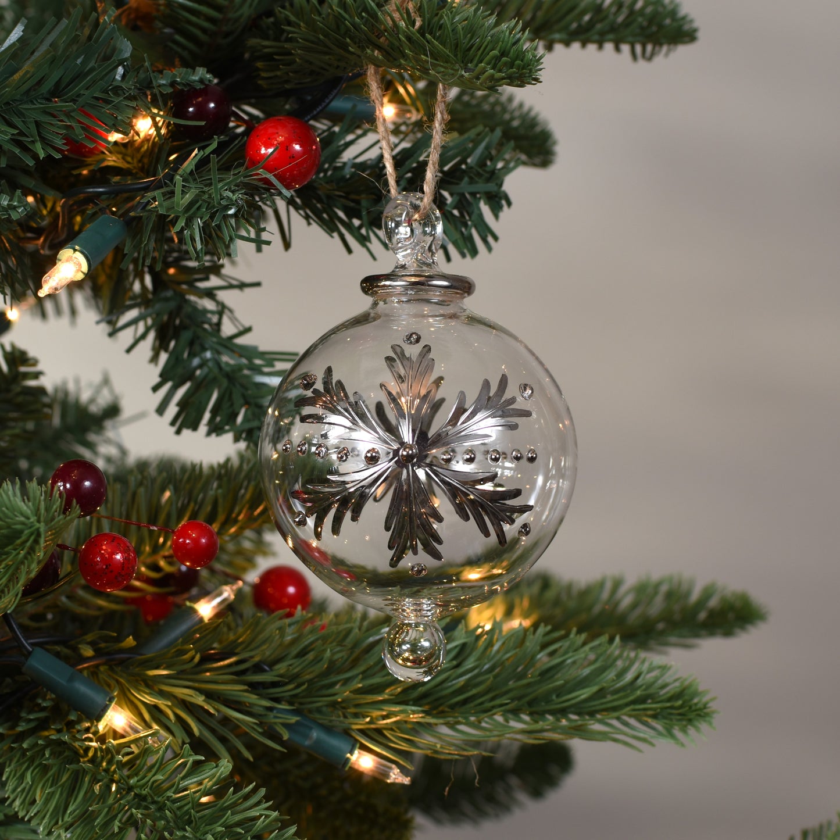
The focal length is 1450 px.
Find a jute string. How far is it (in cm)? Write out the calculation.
Location: (389, 140)
Edge pixels: (372, 64), (431, 206)
Span in the image = sqrt((431 - 372)^2 + (206 - 64)^2) = 154 px
Real span ≈ 4.0 cm
Distance from the camera = focal length * real span / span in the image = 1450 * 4.0 / 154 = 37.7 cm
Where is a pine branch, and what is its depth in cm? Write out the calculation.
Location: (405, 712)
Edge pixels: (98, 675), (707, 700)
Span in the image = sqrt((707 - 98)^2 + (700 - 675)^2) = 610 px
Real span ≈ 17.3 cm
Distance from the camera = focal length * real span / span in the image = 1450 * 17.3 / 610 = 41.1 cm
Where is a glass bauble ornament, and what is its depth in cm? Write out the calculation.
Location: (417, 452)
Edge pixels: (414, 193), (421, 677)
Span in the image = sqrt((421 - 414)^2 + (677 - 193)^2) = 484 px
Real span ≈ 12.0 cm
Distance from the camera = focal length * real span / span in the image = 1450 * 12.0 / 484 = 36.0 cm
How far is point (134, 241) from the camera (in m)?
0.385
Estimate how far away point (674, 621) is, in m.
0.554
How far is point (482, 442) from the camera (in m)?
0.355
